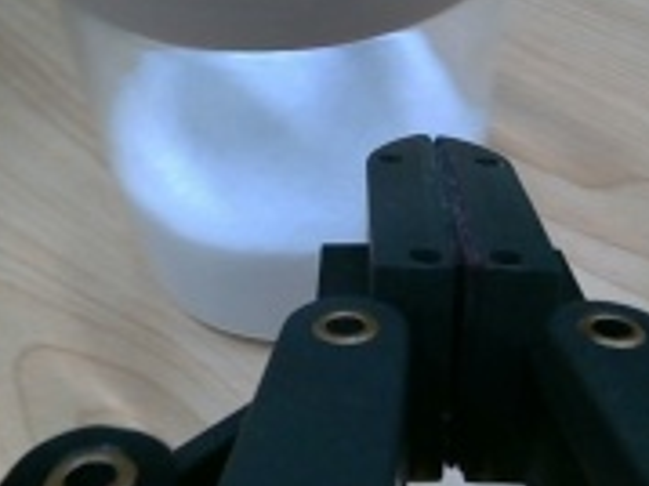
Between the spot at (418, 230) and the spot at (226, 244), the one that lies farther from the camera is the spot at (226, 244).
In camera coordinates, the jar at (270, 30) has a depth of 104 millimeters.
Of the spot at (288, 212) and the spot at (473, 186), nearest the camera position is the spot at (473, 186).
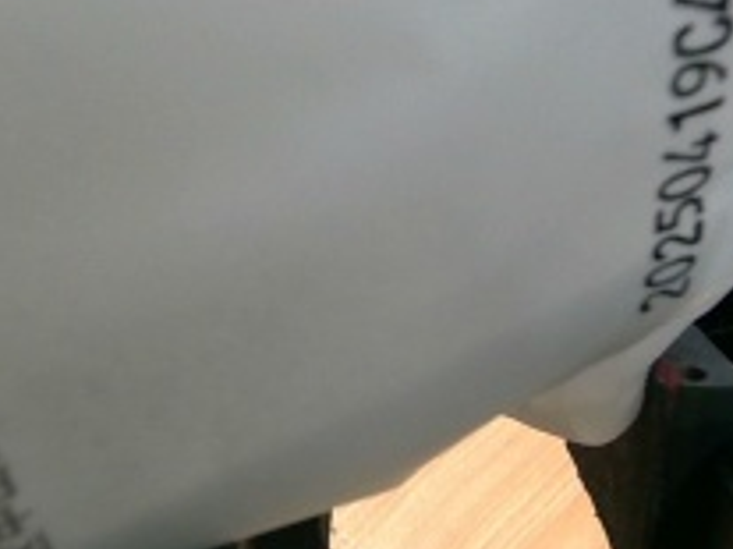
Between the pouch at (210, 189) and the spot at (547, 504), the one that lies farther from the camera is the spot at (547, 504).
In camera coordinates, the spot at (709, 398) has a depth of 74 millimeters.
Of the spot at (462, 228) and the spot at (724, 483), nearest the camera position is the spot at (462, 228).
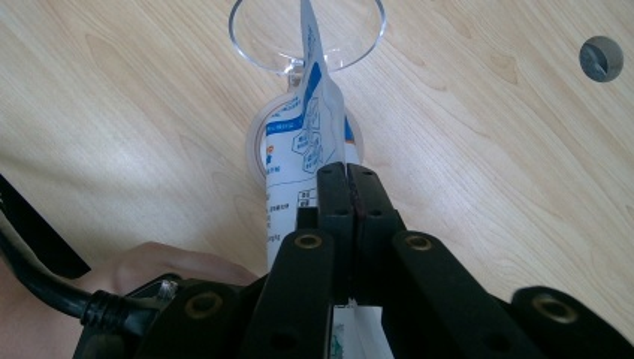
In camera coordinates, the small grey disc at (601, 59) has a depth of 338 millimeters.
